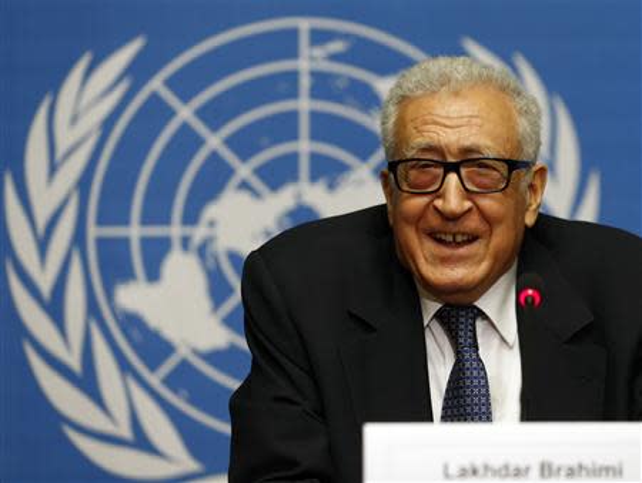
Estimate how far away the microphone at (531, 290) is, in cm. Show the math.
Edge pixels: (530, 272), (530, 307)
Physical span parallel to the image plane ≈ 7.0 cm
Span in pixels = 307 − 272 = 35 px
Focal length ≈ 2140 px
Depth = focal length × physical span / span in pixels = 2140 × 7.0 / 35 = 428.0 cm
